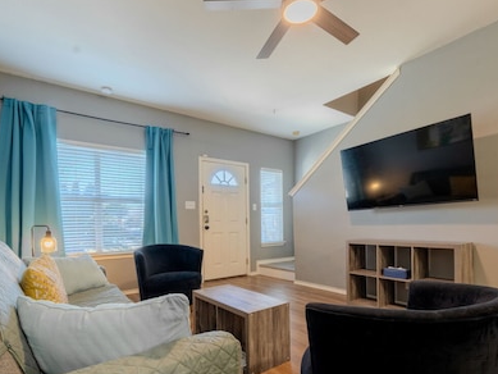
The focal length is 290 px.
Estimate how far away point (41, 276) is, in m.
1.424
